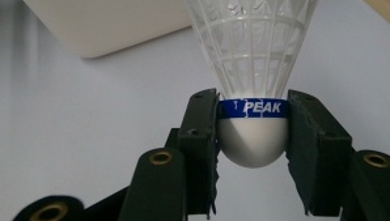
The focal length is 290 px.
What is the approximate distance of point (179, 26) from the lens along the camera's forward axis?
0.32 metres

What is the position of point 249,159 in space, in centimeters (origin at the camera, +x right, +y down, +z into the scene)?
(1.7, 1.5, 8.6)

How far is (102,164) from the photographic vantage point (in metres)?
0.26

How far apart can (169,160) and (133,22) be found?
25.7 cm

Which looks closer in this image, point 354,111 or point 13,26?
point 354,111

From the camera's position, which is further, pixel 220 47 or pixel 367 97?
pixel 367 97

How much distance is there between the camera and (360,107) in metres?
0.25

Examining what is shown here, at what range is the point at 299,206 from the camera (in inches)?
8.37

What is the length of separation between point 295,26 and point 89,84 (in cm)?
27.8

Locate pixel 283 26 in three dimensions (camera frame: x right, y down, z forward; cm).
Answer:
(2.4, -2.3, 7.3)

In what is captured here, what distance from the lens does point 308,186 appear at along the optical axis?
0.08 metres

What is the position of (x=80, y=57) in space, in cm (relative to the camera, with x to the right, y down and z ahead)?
(-13.1, -6.1, 33.8)

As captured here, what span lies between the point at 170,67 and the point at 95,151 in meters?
0.11

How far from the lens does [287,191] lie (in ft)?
0.72

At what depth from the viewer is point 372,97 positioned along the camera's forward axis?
24.8 cm

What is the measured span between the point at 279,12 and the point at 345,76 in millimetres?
230

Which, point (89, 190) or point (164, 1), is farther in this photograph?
point (164, 1)

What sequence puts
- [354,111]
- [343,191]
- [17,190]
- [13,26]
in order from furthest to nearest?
[13,26]
[17,190]
[354,111]
[343,191]

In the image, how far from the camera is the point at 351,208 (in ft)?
0.22

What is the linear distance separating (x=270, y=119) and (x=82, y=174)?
0.22 metres

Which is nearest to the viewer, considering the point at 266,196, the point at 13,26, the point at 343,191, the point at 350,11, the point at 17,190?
the point at 343,191

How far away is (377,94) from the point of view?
249 millimetres

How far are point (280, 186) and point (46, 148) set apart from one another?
0.22 meters
